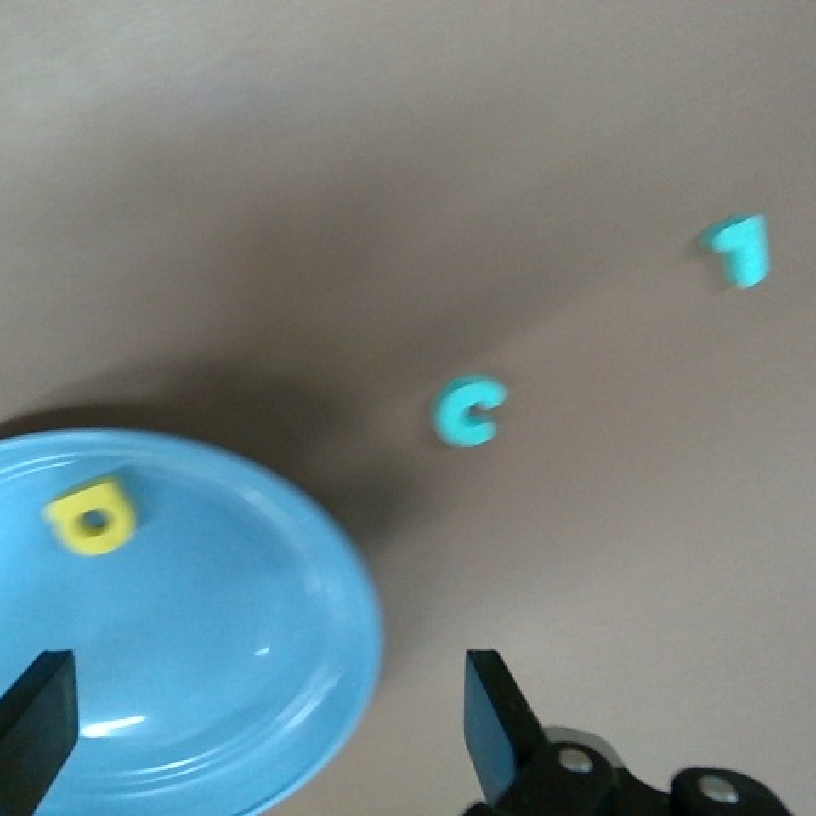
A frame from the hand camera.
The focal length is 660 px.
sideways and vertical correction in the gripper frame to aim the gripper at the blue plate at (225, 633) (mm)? left: 25 mm; down: 31 mm
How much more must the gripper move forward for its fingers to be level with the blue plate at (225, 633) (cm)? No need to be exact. 9 cm
